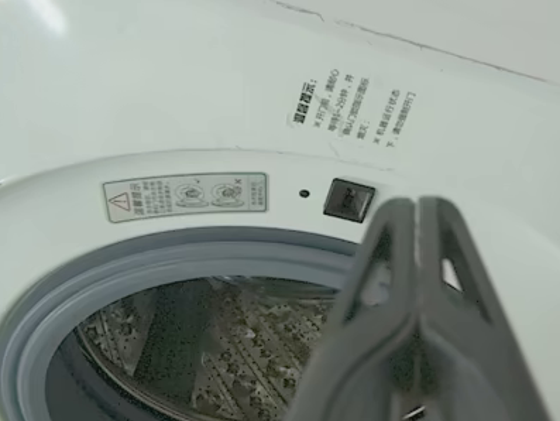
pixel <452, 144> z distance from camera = 12 inches.
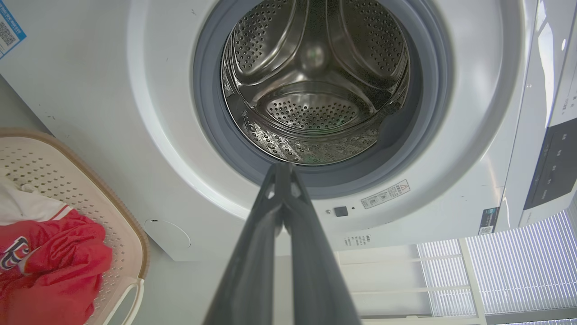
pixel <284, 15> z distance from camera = 23 inches.
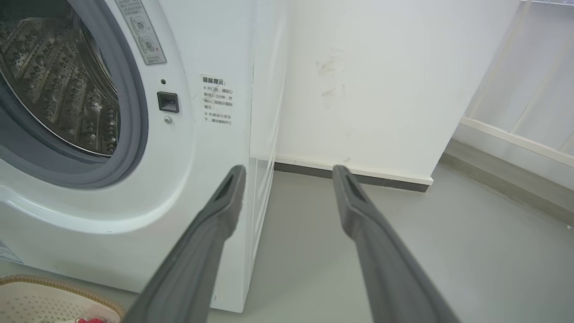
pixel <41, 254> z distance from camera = 17 inches.
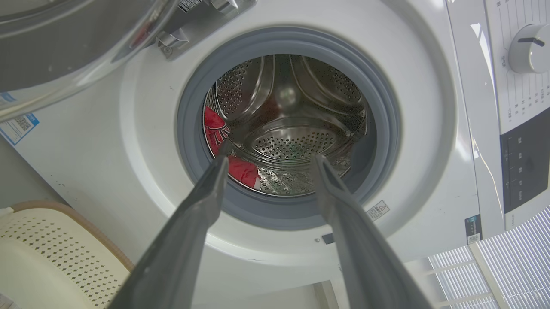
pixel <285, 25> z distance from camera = 10 inches.
